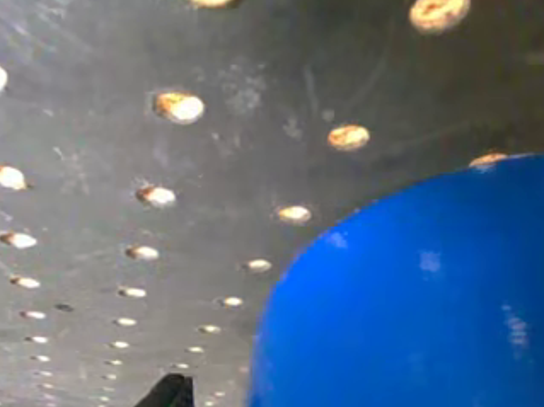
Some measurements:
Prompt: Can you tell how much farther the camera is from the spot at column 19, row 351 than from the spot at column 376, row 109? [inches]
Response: 4.7

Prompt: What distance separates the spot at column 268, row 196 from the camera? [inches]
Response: 4.4

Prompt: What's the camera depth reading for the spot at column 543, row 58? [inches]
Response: 3.0

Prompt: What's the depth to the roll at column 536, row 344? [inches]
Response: 2.5

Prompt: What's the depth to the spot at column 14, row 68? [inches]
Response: 3.3

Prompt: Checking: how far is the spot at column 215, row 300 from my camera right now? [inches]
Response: 6.3

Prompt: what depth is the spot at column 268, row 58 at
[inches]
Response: 3.1

